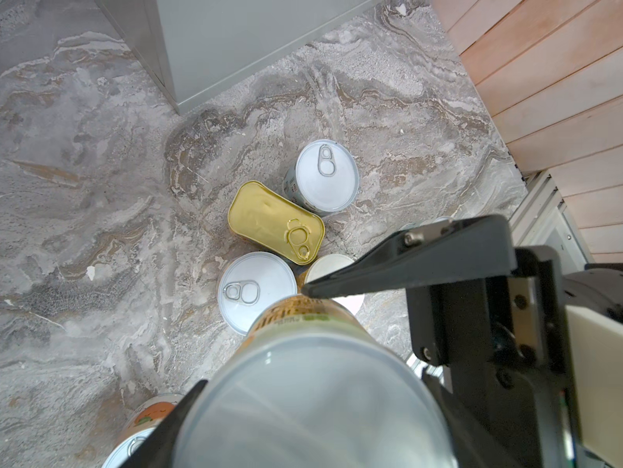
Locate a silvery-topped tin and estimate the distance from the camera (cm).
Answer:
(255,288), 25.0 cm

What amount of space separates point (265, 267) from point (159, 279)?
11.7 centimetres

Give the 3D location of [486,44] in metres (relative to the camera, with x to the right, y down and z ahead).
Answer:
(0.331, -0.333, 0.500)

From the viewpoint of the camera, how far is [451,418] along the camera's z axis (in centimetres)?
7.0

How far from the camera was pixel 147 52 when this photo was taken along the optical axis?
0.247 meters

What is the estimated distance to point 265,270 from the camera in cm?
25.4

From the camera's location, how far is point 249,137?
1.061 feet

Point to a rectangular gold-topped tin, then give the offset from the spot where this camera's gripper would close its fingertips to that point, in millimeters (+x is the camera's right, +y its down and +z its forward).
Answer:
(271, 220), offset (-41, -66, 181)

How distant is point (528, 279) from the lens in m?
0.107

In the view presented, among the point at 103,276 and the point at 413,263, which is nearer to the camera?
the point at 413,263

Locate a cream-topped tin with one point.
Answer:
(330, 265)

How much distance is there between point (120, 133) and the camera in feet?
0.904

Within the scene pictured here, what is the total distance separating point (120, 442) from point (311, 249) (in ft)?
0.725

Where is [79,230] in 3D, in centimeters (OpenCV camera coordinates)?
(-22.4, -0.3, 25.5)

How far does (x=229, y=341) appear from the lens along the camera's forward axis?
293mm

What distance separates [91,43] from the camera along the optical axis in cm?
27.4

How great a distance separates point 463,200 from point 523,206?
16.0 centimetres

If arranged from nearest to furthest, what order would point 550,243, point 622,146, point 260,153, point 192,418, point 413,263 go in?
point 192,418
point 413,263
point 260,153
point 622,146
point 550,243

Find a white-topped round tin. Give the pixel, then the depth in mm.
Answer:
[326,178], 287 mm

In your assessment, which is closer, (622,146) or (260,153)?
(260,153)

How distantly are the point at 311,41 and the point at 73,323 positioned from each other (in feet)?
1.353
